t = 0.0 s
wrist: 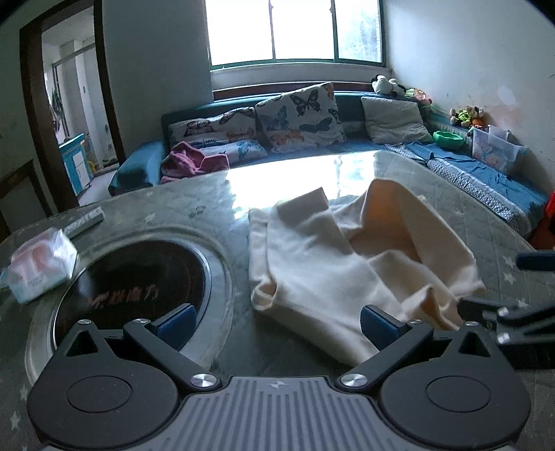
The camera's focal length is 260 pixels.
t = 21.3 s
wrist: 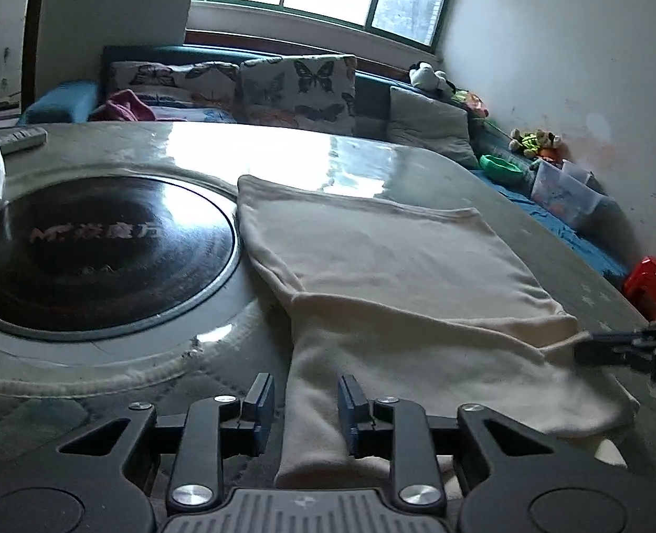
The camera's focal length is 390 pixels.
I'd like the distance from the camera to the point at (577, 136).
76 in.
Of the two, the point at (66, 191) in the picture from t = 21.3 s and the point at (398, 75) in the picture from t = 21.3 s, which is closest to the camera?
The point at (66, 191) in the picture from t = 21.3 s.
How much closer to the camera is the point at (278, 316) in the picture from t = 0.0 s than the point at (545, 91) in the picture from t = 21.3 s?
74 in.
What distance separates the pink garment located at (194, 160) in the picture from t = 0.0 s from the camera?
57 in.
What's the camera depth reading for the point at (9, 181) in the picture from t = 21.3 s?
12 in.
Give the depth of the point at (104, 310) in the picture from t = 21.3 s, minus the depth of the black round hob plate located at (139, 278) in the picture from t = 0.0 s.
-3 in.
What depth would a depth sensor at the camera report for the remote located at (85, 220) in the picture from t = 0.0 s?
16 in.
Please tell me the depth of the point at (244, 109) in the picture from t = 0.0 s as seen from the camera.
65 in.
